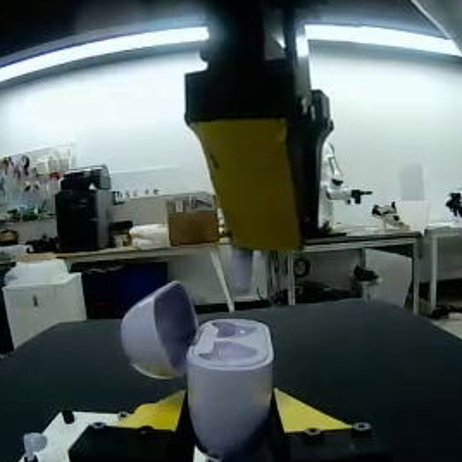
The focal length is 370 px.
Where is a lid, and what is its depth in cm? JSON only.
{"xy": [152, 330], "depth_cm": 10.1}
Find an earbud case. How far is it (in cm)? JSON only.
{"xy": [231, 371], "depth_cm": 9.7}
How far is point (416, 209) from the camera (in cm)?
255.1
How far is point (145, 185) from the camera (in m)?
3.072
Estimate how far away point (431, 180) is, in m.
3.117
